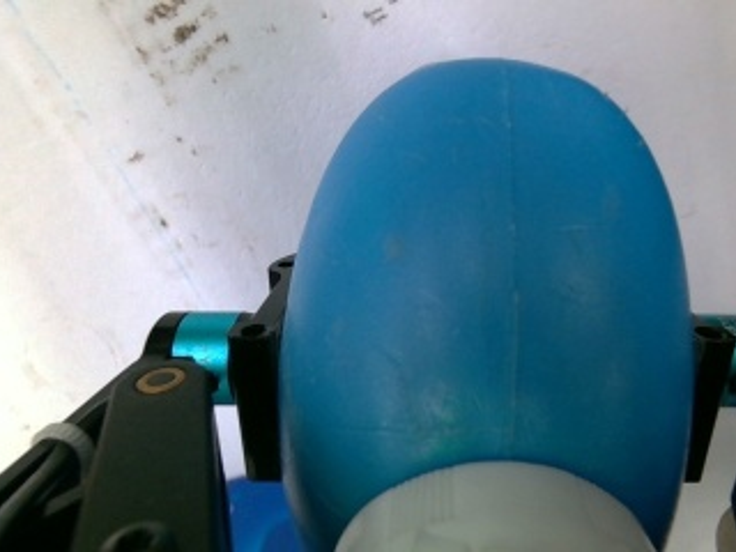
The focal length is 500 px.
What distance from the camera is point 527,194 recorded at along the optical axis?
6.8 centimetres

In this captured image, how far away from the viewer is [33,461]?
72 millimetres

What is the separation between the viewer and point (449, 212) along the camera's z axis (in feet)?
0.223

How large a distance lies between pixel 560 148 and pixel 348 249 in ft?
0.113

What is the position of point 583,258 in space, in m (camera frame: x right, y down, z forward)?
(0.029, -0.002, 0.066)

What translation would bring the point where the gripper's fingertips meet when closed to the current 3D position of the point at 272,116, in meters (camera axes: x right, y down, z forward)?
(-0.062, -0.079, 0.115)

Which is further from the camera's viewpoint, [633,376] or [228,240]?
[228,240]

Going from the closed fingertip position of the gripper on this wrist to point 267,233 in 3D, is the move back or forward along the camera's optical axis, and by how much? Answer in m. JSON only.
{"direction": "forward", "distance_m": 0.136}

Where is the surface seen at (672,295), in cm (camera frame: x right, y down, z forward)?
(4.4, 0.3, 6.8)

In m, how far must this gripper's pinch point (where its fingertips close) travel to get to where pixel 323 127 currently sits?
0.142

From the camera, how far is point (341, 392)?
0.067 m

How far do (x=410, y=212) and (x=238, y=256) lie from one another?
198mm

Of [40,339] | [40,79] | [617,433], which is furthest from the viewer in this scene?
[40,339]

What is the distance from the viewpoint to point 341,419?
2.61 inches

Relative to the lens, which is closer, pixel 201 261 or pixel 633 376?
pixel 633 376

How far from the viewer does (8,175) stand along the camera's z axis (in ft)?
0.827

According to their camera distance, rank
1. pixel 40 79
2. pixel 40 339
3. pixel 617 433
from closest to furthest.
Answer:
1. pixel 617 433
2. pixel 40 79
3. pixel 40 339

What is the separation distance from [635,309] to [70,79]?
0.253m

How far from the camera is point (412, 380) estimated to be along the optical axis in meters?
0.063

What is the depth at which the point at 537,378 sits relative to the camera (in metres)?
0.061

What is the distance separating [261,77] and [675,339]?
20.3cm

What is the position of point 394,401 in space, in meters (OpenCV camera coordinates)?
(0.003, 0.016, 0.064)

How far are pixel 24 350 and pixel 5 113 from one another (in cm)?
12.6

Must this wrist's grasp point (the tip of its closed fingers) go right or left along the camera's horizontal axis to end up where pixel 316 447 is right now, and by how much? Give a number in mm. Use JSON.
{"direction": "left", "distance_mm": 27}

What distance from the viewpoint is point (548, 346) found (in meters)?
0.063

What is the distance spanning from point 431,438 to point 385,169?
0.125 ft

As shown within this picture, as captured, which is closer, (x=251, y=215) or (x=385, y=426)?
(x=385, y=426)
